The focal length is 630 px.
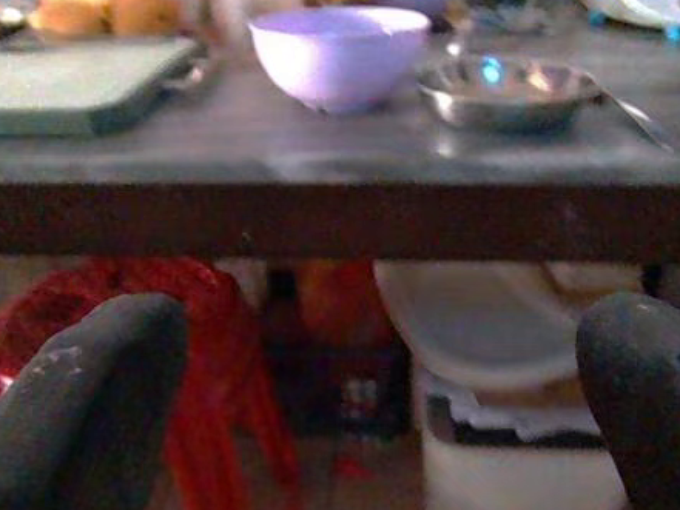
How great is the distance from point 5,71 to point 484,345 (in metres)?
0.676

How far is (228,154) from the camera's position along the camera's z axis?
0.430 m

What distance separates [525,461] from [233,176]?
25.20 inches

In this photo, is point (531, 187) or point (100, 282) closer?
point (531, 187)

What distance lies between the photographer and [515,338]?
909mm

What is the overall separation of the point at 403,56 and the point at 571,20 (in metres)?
0.476

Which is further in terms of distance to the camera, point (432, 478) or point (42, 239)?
point (432, 478)

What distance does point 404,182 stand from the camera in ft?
1.344

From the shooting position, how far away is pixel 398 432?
43.97 inches

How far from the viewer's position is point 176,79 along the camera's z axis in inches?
23.19

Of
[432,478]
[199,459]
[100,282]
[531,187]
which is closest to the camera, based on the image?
[531,187]

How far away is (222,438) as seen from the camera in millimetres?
690

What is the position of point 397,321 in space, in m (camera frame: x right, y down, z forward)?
(0.090, 0.102, 0.964)

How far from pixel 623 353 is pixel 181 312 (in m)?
0.064

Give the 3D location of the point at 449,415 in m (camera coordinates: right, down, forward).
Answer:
(0.156, 0.226, 0.869)

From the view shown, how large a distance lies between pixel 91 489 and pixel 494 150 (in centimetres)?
39.2

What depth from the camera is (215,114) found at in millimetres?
512

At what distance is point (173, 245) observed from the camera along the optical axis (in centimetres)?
45.8

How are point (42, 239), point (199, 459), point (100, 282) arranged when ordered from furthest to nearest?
point (100, 282)
point (199, 459)
point (42, 239)

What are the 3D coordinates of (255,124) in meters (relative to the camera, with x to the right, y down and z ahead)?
(-0.064, -0.100, 0.484)

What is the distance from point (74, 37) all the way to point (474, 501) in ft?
2.671

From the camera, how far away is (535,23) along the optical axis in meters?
0.787

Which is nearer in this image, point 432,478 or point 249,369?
point 249,369
